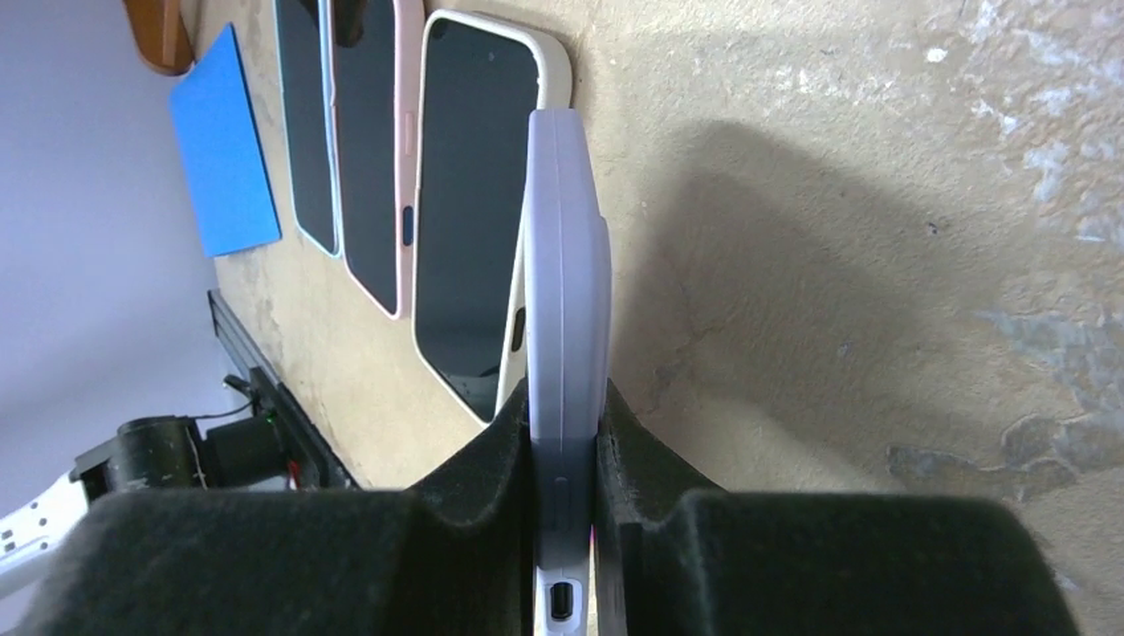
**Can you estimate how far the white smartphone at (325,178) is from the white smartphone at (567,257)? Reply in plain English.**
Roughly 0.275 m.

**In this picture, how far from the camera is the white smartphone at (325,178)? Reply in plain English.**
It's 0.313 m away.

